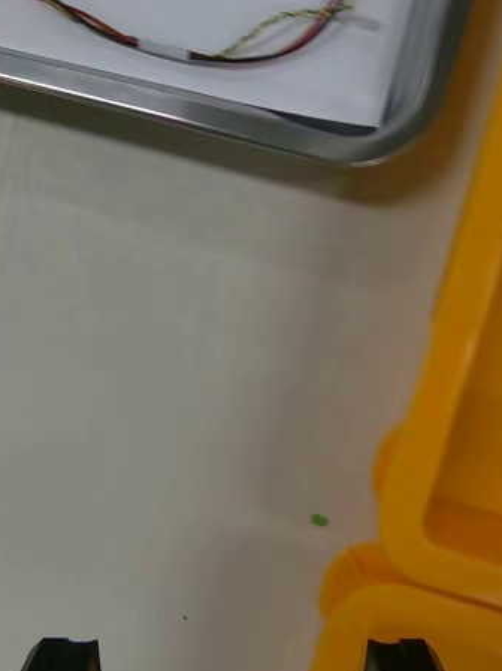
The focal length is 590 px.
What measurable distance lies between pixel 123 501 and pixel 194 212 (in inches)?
5.58

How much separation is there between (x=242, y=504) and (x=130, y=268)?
124 millimetres

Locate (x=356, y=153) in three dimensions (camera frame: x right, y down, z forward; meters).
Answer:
(0.044, -0.076, 0.253)

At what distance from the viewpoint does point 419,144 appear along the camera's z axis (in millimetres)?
274

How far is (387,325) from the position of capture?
27.4 cm

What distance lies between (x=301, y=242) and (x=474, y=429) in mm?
117

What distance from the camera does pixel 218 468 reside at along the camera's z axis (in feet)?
0.904

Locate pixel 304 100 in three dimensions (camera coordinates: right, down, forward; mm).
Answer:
(24, -107, 278)

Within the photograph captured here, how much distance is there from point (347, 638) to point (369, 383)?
0.367 ft

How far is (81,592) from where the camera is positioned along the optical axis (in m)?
0.280

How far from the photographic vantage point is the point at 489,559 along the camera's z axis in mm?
208

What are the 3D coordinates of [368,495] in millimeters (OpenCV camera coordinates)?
(55, 75, 273)

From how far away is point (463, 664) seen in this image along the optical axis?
0.268 meters

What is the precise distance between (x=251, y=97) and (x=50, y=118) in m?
0.097

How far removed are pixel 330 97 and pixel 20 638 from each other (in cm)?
30.2

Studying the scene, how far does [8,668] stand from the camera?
0.283 metres

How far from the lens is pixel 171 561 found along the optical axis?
277 millimetres

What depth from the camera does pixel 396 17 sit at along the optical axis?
275mm
